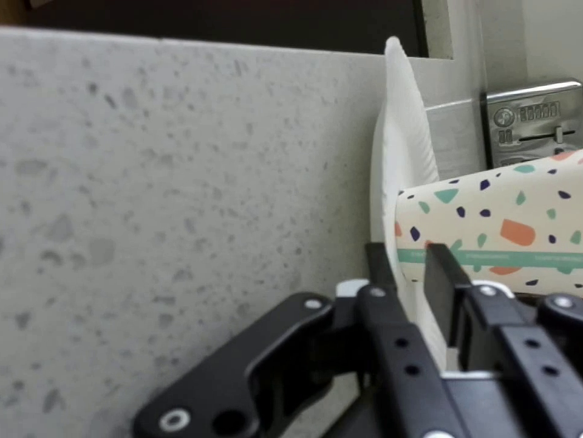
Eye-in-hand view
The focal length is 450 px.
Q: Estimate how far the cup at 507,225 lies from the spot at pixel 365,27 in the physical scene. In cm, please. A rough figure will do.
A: approximately 54 cm
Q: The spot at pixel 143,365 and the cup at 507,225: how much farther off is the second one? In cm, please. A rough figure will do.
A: approximately 9 cm
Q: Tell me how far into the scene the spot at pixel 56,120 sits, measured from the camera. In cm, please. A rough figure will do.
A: approximately 8 cm
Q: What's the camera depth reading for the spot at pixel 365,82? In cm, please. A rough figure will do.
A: approximately 24 cm
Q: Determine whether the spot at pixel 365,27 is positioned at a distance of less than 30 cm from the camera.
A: no
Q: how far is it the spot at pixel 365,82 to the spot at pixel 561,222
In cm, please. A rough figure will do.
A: approximately 12 cm
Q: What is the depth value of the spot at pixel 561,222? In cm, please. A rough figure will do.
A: approximately 17 cm
